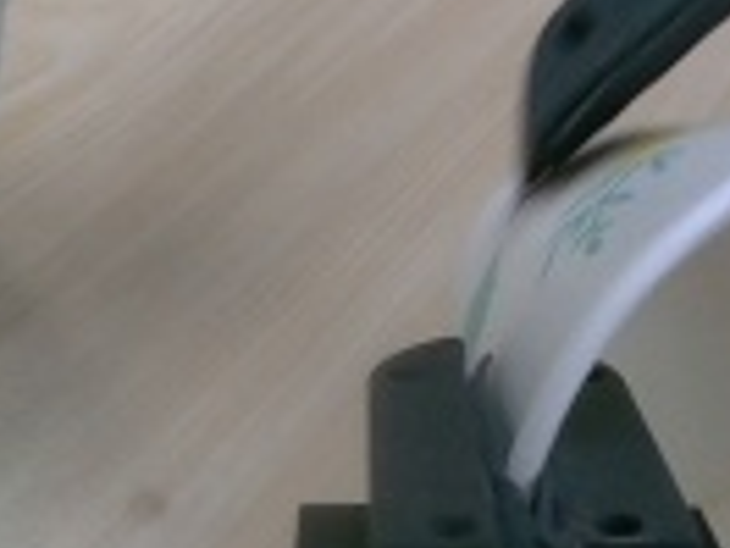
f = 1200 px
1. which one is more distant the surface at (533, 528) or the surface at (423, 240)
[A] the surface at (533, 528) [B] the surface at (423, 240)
[B] the surface at (423, 240)
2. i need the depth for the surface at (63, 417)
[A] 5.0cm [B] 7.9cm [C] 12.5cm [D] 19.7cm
[D] 19.7cm
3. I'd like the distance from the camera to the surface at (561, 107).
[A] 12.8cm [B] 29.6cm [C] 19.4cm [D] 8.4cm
[A] 12.8cm
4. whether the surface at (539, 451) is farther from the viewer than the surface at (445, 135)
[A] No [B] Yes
[A] No
